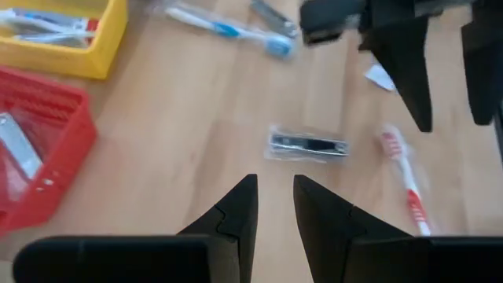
To push the yellow basket at (86, 62) off the farther of the photo's left and right edges, which side of it do I poke, right or left? Return JSON. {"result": "left"}
If the photo were rotated 360 degrees, which side would the yellow basket at (86, 62) end up on, right or left? Return JSON. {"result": "left"}
